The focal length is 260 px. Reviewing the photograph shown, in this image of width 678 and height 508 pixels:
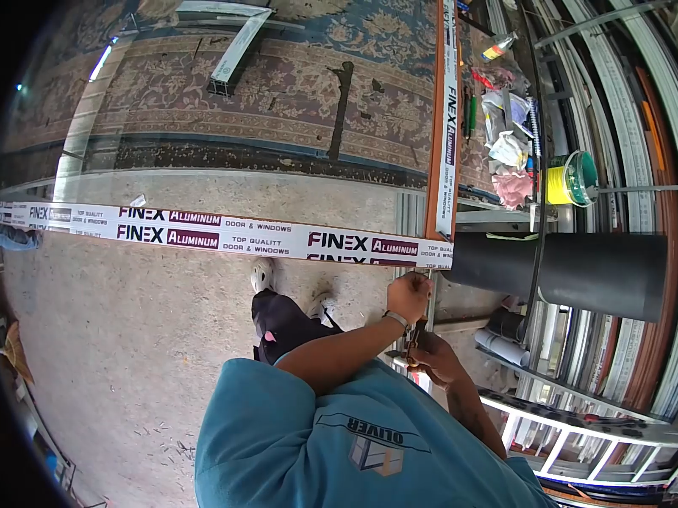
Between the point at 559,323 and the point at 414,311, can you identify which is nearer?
the point at 414,311

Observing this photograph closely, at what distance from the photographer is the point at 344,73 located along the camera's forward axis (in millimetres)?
467

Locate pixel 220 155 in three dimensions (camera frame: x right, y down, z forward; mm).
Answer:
(-223, -174, 418)

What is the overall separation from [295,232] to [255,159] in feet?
0.546

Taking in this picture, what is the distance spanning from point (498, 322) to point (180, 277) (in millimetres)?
1925

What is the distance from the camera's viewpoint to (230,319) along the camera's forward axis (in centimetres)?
112.1

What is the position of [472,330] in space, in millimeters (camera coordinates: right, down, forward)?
(893, 539, 1573)

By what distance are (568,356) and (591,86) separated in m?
1.623

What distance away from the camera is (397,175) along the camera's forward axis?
520 millimetres

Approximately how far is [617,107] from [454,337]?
67.13 inches

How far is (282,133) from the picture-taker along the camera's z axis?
0.448 meters

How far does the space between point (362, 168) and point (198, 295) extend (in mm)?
970

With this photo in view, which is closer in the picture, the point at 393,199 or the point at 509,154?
the point at 509,154

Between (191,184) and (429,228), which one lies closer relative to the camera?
(429,228)

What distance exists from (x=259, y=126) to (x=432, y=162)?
0.344m

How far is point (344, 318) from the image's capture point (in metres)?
1.300

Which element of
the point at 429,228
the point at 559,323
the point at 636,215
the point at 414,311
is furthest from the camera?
the point at 559,323

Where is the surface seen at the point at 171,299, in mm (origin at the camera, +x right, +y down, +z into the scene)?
(-797, 210, 1027)

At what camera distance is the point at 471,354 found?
1586 mm

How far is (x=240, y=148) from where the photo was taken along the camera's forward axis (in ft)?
1.403

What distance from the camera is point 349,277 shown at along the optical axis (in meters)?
1.306

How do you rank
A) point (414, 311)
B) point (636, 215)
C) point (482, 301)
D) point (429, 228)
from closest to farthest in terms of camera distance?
point (414, 311) → point (429, 228) → point (636, 215) → point (482, 301)

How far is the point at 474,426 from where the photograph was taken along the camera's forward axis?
34.1 cm
